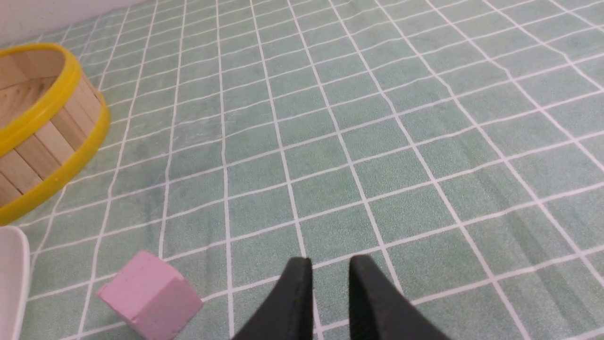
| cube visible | True |
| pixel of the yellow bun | No yellow bun in view |
